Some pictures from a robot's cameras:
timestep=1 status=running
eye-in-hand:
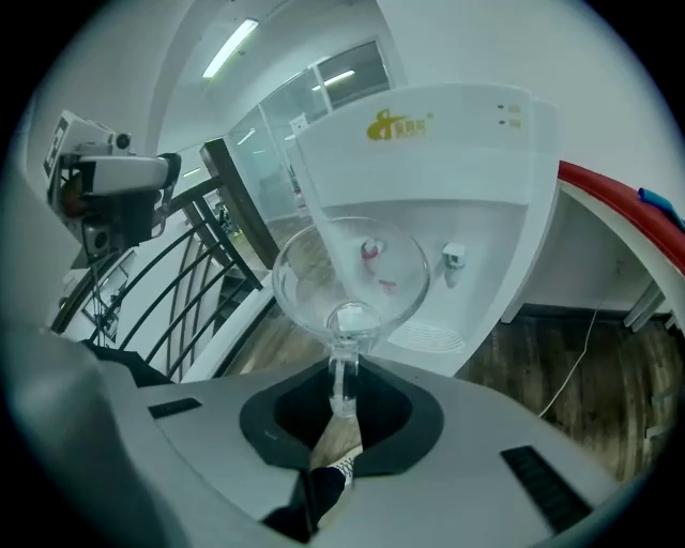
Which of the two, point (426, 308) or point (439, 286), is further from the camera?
Point (426, 308).
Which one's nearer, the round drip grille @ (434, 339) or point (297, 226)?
The round drip grille @ (434, 339).
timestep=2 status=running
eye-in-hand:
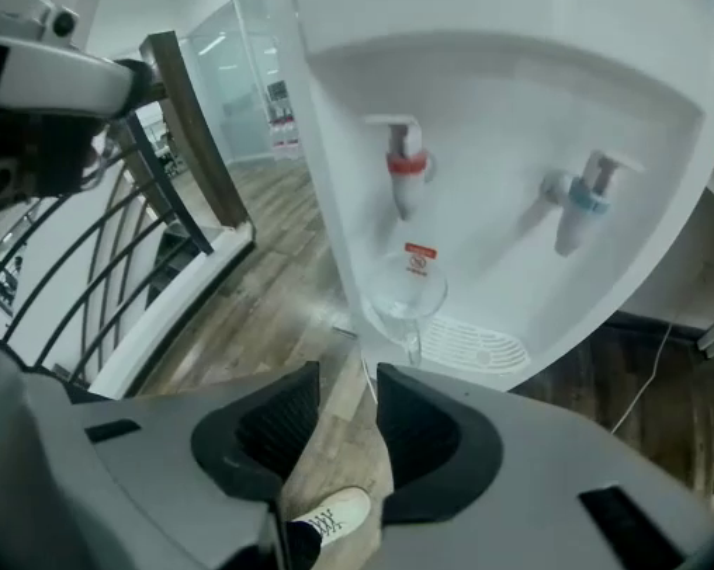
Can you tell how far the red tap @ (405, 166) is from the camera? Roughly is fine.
11cm.
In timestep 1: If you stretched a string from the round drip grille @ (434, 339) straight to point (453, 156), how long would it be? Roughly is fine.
33cm.
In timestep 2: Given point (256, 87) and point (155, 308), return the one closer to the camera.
Point (155, 308).
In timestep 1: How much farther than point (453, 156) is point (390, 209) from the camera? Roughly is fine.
9cm.
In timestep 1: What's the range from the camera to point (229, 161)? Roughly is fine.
85cm.
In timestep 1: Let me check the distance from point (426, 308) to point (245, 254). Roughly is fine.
243cm.
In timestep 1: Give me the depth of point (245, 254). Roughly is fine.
211cm.
